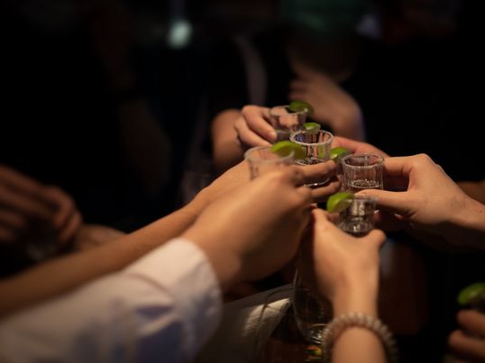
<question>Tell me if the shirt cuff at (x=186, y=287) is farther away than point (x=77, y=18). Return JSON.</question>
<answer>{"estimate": false}</answer>
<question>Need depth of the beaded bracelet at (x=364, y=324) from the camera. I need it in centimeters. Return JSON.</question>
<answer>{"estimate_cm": 78.4}</answer>
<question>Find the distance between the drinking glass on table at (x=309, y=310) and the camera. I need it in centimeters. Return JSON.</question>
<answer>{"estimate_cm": 92.2}</answer>
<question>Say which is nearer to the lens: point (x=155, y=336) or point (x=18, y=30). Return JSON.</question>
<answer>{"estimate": "point (x=155, y=336)"}</answer>
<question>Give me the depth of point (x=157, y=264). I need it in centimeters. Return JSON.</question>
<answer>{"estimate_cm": 75.2}</answer>
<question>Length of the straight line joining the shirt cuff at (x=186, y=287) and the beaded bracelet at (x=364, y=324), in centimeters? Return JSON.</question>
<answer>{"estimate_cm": 18.7}</answer>
